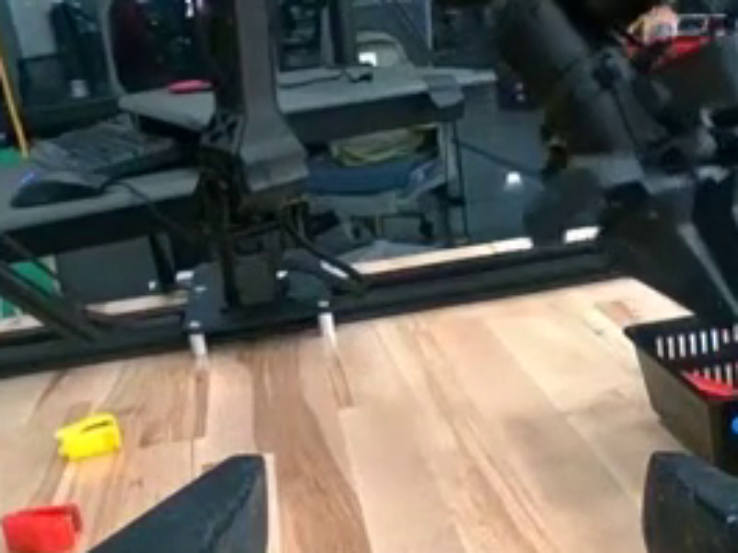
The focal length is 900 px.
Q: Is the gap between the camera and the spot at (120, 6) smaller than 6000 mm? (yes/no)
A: Yes.
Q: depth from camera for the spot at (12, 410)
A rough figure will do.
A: Roughly 666 mm.
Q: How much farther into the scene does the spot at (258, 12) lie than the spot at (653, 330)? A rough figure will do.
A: Roughly 156 mm.
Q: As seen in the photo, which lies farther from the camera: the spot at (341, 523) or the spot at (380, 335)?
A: The spot at (380, 335).
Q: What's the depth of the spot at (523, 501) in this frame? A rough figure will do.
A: Roughly 456 mm.
